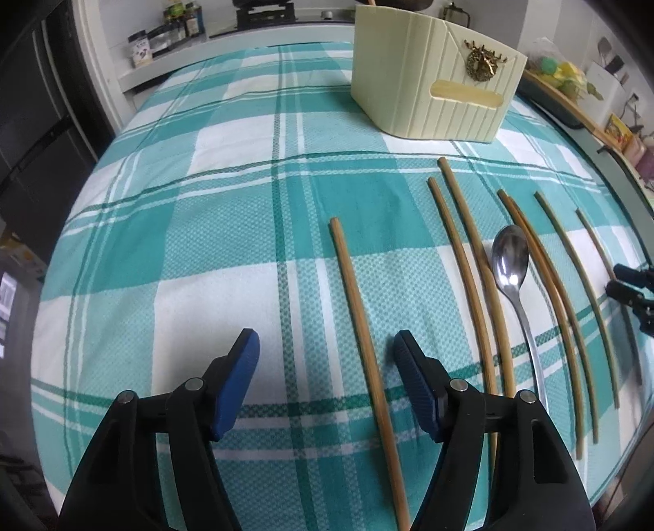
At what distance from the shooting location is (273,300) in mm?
130

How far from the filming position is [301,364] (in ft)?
0.374

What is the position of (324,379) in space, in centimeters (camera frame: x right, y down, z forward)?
(0.0, 5.1, 11.1)

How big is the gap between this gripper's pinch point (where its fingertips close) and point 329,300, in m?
0.019

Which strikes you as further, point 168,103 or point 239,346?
point 168,103

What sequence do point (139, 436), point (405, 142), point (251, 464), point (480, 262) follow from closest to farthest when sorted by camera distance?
point (139, 436) → point (251, 464) → point (480, 262) → point (405, 142)

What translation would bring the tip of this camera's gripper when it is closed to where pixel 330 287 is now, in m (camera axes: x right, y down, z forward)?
(0.003, -0.026, 0.003)

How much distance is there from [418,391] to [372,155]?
0.568ft

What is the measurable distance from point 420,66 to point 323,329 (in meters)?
0.204

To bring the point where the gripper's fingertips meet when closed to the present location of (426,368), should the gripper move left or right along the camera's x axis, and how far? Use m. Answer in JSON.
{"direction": "right", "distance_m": 0.038}

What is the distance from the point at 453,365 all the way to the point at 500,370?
0.034 m

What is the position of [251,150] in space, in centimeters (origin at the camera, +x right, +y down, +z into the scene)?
(-6.3, -10.3, 19.3)

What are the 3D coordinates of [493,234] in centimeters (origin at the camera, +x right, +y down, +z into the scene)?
(12.3, -2.6, 15.4)

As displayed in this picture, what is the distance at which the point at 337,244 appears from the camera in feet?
0.475

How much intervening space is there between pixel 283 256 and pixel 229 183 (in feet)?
0.265

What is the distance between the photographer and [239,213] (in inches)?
6.22

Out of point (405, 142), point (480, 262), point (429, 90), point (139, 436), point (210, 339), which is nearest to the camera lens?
point (139, 436)

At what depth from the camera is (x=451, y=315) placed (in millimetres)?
126

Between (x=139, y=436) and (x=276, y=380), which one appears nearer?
(x=139, y=436)

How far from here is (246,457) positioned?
91 millimetres

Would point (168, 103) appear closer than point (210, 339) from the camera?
No

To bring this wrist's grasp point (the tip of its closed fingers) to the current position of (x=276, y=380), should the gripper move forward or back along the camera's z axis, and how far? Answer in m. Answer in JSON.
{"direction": "back", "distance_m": 0.020}

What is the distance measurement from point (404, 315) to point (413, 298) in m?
0.011

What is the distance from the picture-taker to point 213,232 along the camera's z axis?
15.2 centimetres

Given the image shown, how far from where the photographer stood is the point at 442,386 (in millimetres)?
73

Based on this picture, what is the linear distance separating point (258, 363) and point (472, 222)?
16.0cm

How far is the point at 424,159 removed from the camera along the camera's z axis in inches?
7.38
